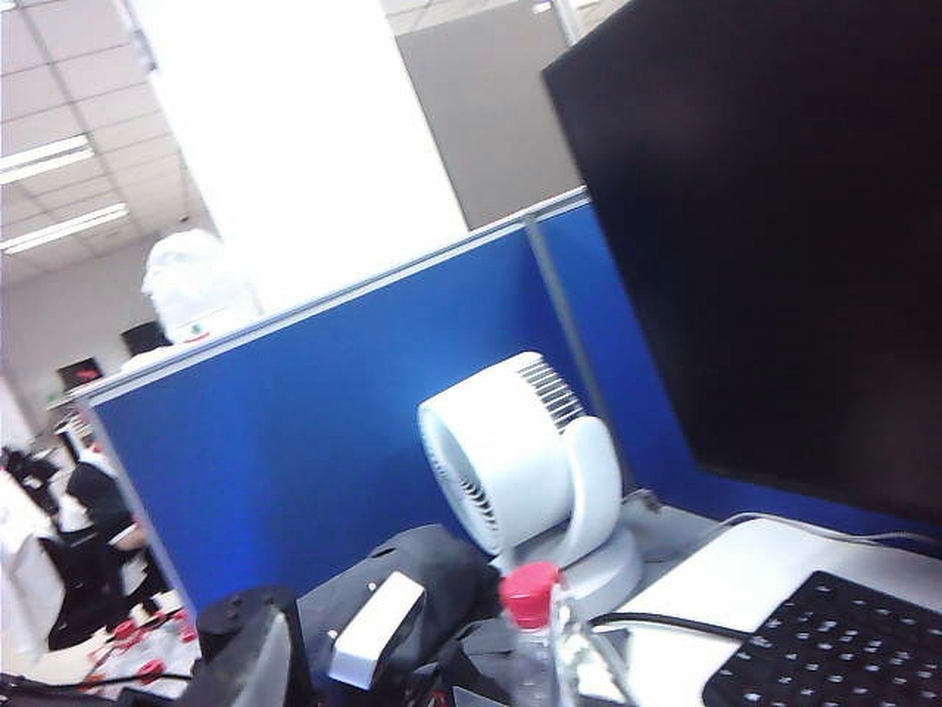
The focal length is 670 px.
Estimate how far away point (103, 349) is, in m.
4.971
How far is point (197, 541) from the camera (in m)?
0.748
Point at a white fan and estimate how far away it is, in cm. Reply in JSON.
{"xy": [521, 463], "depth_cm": 68.6}
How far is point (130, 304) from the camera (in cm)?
507.7
